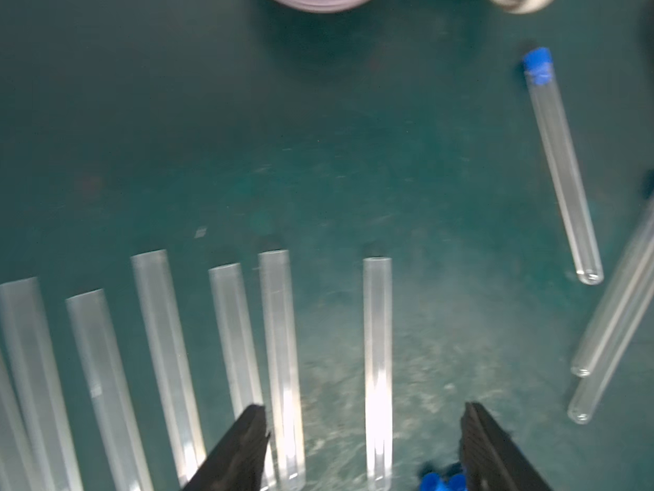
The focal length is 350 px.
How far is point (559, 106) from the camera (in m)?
0.25
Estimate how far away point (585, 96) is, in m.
0.25
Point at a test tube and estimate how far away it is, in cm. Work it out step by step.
Position in the image: (542, 83)
Endpoints: (534, 50), (593, 284)
Apparent size = √((593 - 534)² + (284 - 50)²) = 241 px
True size ≈ 16.2 cm
Depth = focal length × true size / apparent size = 350 × 16.2 / 241 = 23.5 cm
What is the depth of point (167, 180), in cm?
22.3
